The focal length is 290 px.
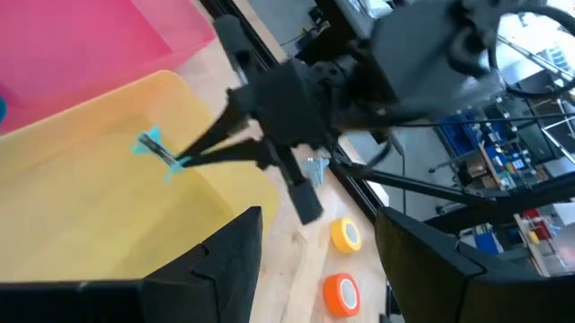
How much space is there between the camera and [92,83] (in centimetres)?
22.9

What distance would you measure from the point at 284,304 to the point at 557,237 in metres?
4.297

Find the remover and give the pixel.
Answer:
(150,146)

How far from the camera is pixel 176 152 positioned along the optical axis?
333 millimetres

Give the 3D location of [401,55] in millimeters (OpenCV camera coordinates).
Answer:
(65, -64, 168)

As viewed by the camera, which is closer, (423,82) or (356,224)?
(423,82)

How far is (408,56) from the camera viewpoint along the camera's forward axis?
168 mm

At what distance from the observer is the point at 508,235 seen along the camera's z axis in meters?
3.734

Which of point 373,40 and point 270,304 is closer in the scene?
point 373,40

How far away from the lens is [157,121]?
32.1 cm

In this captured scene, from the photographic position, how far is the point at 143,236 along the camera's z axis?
0.875 feet

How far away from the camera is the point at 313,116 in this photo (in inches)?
7.37

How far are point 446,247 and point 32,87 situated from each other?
0.328 metres

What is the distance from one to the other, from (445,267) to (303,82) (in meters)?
0.146

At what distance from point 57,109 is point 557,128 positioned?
6.055m

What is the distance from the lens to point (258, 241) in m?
0.094

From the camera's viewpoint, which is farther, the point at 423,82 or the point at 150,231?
the point at 150,231

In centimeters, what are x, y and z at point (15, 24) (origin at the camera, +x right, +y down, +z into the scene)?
(-24.8, -12.7, 26.2)
